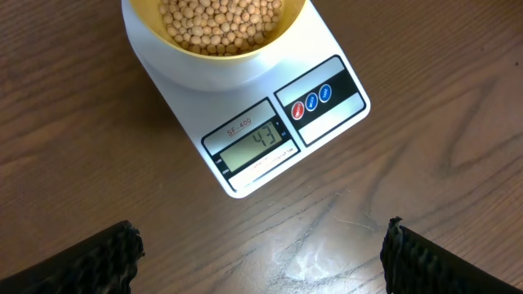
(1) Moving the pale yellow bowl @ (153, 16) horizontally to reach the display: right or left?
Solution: right
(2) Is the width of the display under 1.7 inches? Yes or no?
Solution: yes
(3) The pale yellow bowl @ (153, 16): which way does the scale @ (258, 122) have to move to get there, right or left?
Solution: left
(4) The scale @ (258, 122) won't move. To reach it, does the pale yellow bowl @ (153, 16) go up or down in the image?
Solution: down
